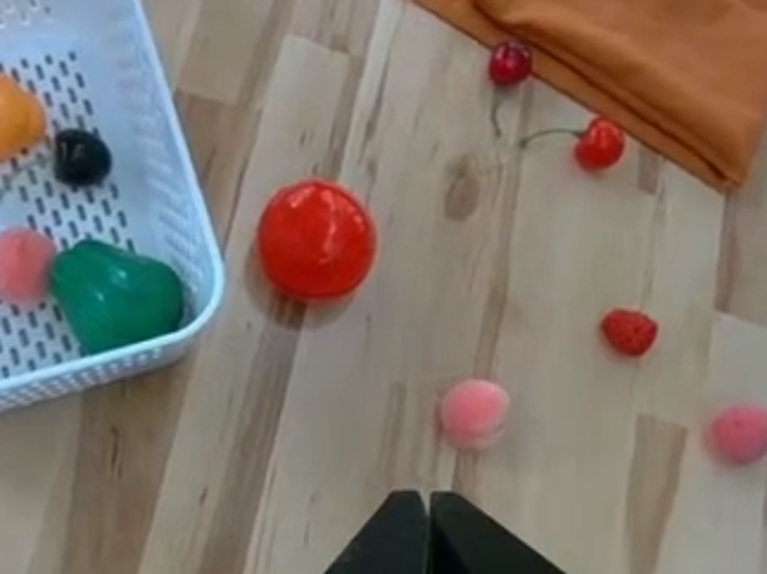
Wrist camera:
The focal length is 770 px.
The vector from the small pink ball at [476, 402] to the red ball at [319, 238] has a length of 4.1 inches.
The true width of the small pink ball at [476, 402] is 1.2 inches.
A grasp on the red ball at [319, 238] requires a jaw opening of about 2.1 inches.
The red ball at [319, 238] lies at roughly 13.4 inches from the camera.
